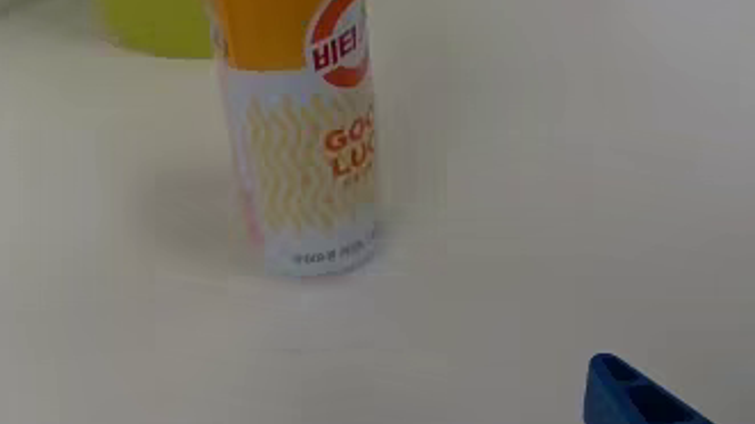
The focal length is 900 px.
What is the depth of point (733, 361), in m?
0.259
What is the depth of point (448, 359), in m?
0.280
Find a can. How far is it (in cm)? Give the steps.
Position in the image: (290, 71)
Endpoints: (222, 82), (371, 64)
Apparent size = √((371 − 222)² + (82 − 64)²) = 150 px
True size ≈ 4.8 cm
Distance from the camera = focal length × true size / apparent size = 900 × 4.8 / 150 = 28.8 cm
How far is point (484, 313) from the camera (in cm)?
29.5
